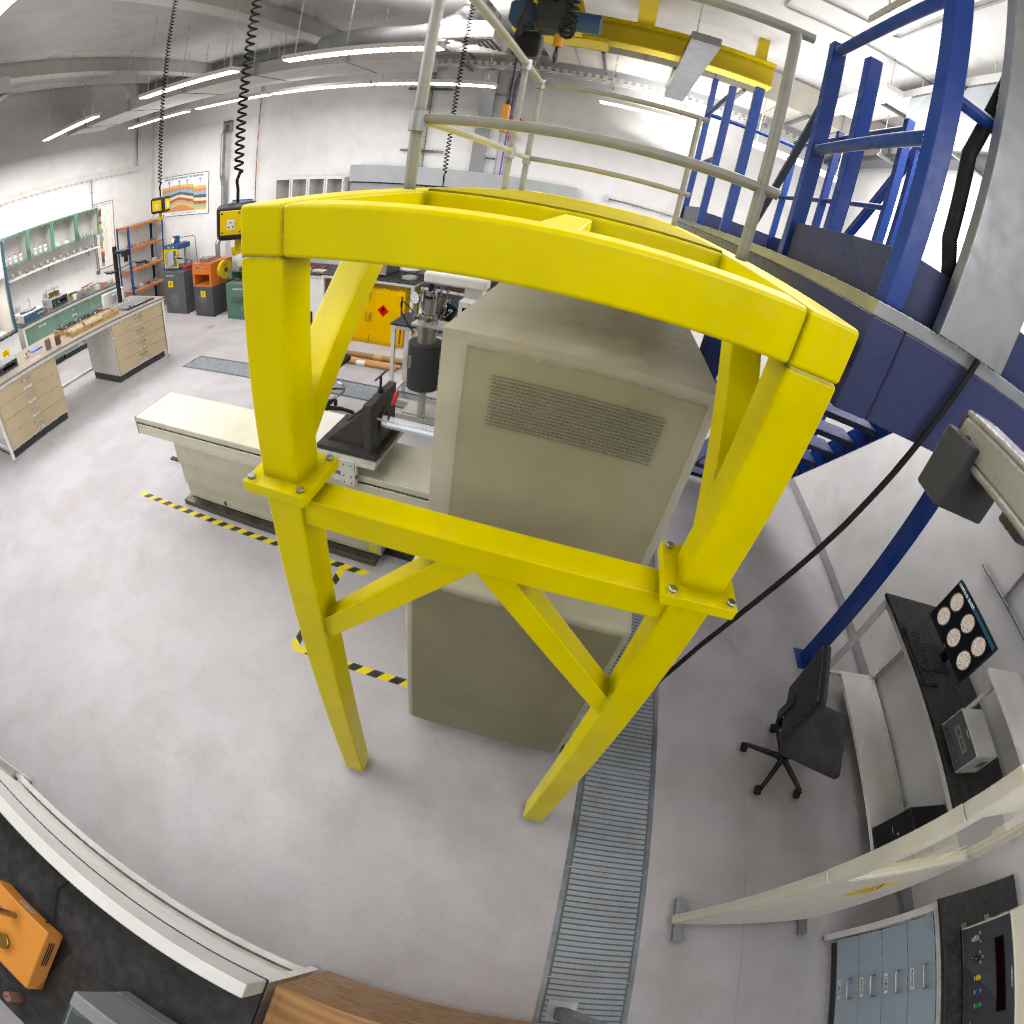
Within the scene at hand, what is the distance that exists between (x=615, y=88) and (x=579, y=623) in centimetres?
654.1

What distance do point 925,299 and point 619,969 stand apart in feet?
8.880

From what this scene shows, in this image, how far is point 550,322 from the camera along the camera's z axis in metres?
1.547

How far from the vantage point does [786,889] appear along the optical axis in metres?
1.096

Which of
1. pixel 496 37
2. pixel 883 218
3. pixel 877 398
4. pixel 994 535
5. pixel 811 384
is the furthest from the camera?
pixel 496 37

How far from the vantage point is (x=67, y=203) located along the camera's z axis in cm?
426.0

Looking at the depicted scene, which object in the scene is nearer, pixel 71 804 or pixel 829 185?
pixel 71 804

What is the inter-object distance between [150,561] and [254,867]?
7.633ft

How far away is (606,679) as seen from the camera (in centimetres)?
130.5

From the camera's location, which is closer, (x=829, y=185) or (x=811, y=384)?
(x=811, y=384)

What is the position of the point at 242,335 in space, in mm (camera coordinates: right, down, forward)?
(-4108, -2691, 6206)

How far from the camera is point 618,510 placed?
161.1 centimetres

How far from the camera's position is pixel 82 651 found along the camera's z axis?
2.164 metres

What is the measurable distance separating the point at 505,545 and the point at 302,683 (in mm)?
2091

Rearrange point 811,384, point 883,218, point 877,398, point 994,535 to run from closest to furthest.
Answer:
point 811,384
point 877,398
point 883,218
point 994,535

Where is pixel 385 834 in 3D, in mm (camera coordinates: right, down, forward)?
(-615, 1569, 1922)

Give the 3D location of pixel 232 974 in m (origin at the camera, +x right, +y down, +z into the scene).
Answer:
(-0.719, 1.191, 0.668)

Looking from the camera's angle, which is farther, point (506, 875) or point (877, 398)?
point (506, 875)

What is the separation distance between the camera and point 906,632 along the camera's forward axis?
2137mm

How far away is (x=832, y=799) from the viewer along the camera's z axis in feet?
7.357

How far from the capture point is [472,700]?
6.985 feet

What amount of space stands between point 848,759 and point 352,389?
5.924 m

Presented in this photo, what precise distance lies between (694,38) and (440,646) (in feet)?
14.249
